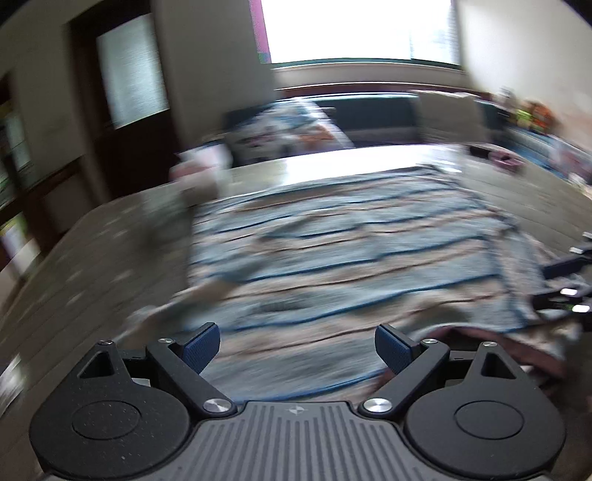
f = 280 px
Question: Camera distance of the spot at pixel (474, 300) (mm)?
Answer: 206 mm.

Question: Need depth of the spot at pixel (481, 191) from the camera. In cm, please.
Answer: 38.4 cm.

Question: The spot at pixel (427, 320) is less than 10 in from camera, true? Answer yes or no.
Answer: Yes.

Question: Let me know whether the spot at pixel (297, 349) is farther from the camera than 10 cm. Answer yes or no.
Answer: Yes.

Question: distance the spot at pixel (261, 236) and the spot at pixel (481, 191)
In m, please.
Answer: 0.372 m.

